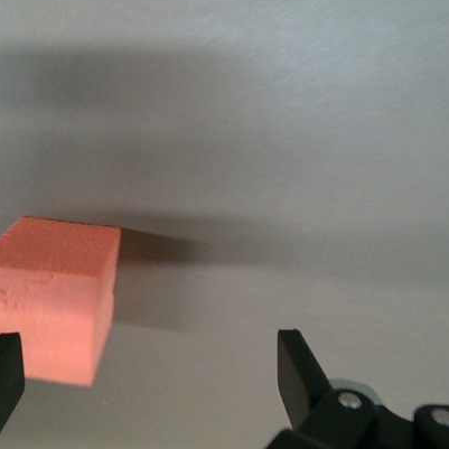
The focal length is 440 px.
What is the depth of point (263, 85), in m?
0.234
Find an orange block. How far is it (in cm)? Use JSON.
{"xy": [44, 281], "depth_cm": 20.7}
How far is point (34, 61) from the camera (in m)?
0.238
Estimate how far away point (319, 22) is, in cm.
22.4
